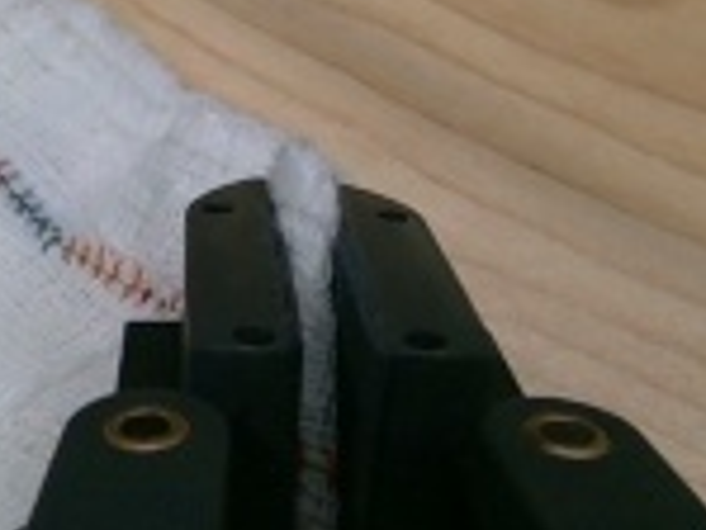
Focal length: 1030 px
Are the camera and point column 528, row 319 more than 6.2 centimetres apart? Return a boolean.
True
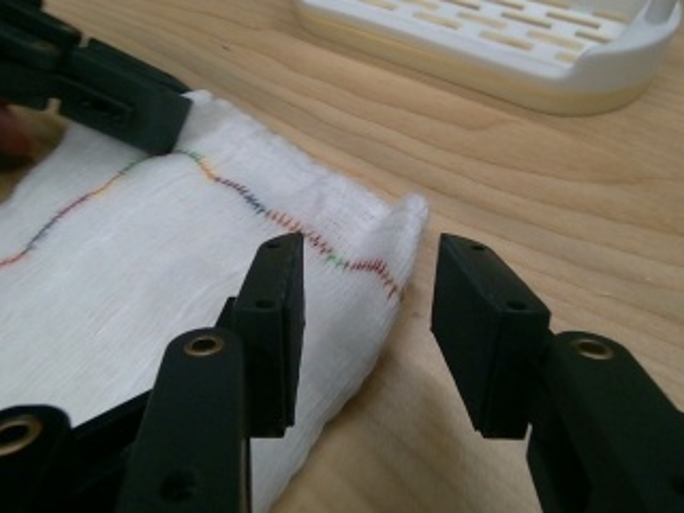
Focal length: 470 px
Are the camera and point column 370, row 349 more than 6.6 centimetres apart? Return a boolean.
True
